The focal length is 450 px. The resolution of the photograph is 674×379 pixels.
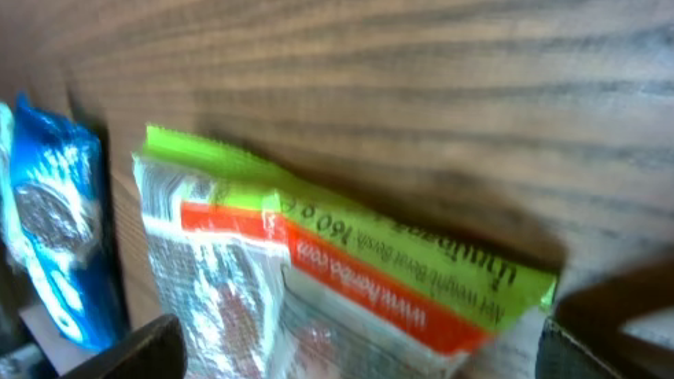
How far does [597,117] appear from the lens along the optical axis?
0.076 meters

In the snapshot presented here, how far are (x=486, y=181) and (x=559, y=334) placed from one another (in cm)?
3.3

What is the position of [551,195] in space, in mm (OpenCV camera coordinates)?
(43, 1, 86)

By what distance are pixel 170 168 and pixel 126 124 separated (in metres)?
0.096

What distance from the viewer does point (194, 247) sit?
14.5 cm

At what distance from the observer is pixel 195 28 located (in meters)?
0.156

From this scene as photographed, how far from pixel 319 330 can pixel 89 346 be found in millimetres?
278

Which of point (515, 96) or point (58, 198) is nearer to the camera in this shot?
point (515, 96)

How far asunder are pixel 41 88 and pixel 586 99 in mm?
341

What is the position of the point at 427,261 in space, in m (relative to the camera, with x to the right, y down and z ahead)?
(0.020, 0.016, 0.098)

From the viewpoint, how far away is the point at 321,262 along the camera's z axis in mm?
110

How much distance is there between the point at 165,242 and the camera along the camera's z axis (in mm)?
154

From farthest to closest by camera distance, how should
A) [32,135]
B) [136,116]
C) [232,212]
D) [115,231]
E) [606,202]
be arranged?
[115,231], [32,135], [136,116], [232,212], [606,202]

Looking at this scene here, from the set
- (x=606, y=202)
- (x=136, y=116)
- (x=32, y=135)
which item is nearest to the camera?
(x=606, y=202)

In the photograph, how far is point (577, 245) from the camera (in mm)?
86

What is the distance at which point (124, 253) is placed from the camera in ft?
0.948

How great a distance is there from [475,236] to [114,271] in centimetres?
27.7

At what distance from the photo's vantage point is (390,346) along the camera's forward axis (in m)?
0.103

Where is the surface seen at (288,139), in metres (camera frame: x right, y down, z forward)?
(-0.015, -0.016, 0.138)

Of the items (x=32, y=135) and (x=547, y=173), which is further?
(x=32, y=135)

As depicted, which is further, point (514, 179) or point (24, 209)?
point (24, 209)

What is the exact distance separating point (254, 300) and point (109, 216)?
0.192 m

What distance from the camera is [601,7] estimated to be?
7.1 cm
